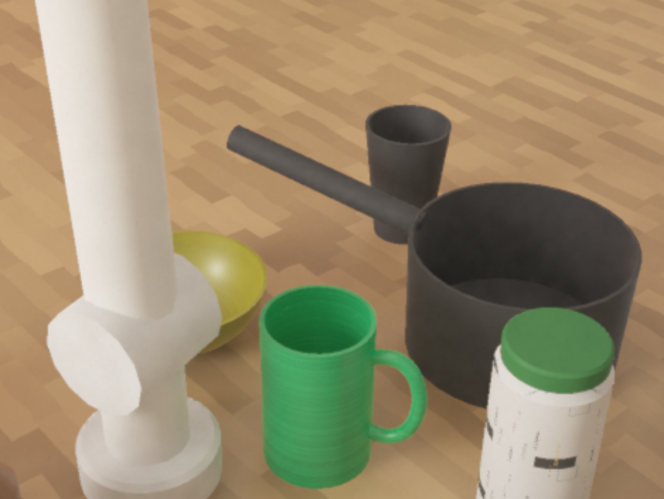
estimated depth of the mug at <324, 389>	69 cm
depth at the jar at <544, 431>	62 cm
camera-nearest of the point at <288, 312> and the point at <98, 47>	the point at <98, 47>
spatial distance the jar at <544, 431> to the mug at <324, 389>	14 cm
dist the point at <200, 226> to the point at <285, 367>	34 cm
the point at <198, 428> / the point at <113, 98> distance	26 cm
camera range to the point at <198, 428>	73 cm
